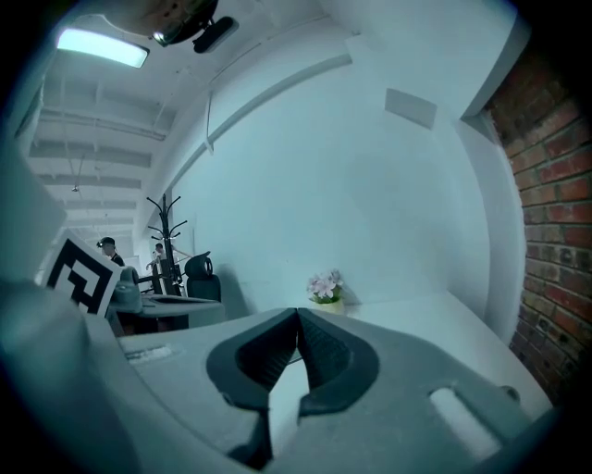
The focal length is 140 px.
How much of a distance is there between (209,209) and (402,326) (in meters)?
1.423

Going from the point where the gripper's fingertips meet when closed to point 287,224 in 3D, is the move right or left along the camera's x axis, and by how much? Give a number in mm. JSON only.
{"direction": "left", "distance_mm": 43}

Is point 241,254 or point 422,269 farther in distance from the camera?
point 241,254

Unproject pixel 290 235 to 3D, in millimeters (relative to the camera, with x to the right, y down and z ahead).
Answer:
(-29, -4, 746)

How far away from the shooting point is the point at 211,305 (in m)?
0.139

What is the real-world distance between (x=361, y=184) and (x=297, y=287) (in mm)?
610

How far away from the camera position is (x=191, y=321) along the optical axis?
10.8 cm

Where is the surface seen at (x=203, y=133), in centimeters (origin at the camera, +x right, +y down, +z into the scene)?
(-90.7, -100.9, 104.7)

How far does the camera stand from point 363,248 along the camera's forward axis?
0.590 m

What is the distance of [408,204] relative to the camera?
499 mm

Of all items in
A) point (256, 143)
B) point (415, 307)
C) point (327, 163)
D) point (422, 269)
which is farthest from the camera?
point (256, 143)

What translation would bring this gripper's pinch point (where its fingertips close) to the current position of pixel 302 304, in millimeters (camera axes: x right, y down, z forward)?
(43, 320, 621)

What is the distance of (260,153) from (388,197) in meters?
0.792

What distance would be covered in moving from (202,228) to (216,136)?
0.861 meters

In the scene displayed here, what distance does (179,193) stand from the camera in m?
1.407

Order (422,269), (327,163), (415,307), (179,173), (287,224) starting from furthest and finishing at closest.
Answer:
1. (179,173)
2. (287,224)
3. (327,163)
4. (422,269)
5. (415,307)

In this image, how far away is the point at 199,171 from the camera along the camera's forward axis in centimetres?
117.8

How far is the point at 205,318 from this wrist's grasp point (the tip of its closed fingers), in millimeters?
97

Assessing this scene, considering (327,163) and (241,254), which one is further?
(241,254)

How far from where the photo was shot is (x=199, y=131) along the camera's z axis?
3.615 feet

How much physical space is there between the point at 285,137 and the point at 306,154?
0.204 meters

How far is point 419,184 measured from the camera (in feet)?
1.545

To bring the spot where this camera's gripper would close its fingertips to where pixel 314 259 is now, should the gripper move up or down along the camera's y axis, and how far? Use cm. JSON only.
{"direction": "down", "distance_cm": 6.4}

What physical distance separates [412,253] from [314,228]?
45.8 cm

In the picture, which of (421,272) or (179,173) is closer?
(421,272)

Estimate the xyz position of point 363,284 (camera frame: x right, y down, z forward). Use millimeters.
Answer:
(307, 222, 592)

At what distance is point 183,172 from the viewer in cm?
133.5
